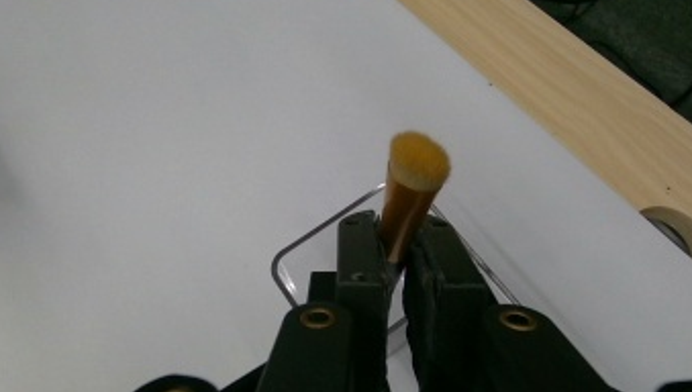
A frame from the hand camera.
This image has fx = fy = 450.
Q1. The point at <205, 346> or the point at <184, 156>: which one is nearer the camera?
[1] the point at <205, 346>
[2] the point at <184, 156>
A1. [1] the point at <205, 346>

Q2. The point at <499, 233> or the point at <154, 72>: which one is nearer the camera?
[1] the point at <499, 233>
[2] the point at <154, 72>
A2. [1] the point at <499, 233>

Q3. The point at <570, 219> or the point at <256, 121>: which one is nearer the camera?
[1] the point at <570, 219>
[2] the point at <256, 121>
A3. [1] the point at <570, 219>

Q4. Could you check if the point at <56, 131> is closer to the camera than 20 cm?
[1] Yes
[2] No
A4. [2] No

